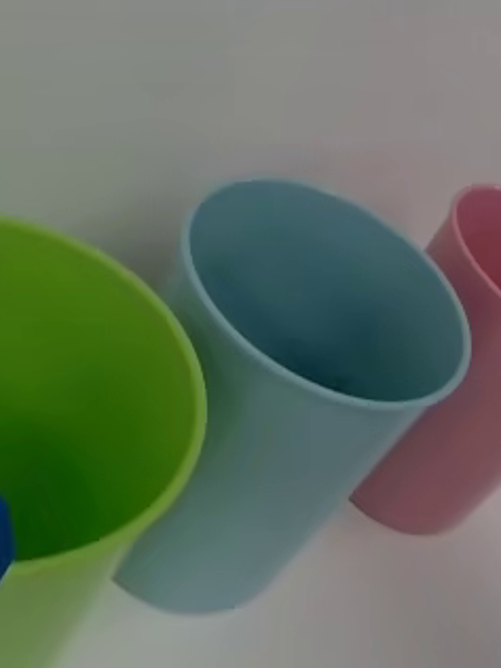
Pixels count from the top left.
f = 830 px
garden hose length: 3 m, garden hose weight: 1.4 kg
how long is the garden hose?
the garden hose is 3 m long.

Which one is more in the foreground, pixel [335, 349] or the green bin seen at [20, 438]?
The green bin seen at [20, 438].

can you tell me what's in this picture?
three plastic cups in green, light blue and pink stand in a row on a pale surface, with a bit of something dark blue at the left edge.

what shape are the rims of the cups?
round, like circles

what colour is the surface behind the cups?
it's a plain whitish grey.

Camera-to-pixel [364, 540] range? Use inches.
About 24.4 in.

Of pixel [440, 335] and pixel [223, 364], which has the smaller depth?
Pixel [223, 364].

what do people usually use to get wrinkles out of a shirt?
a clothes iron

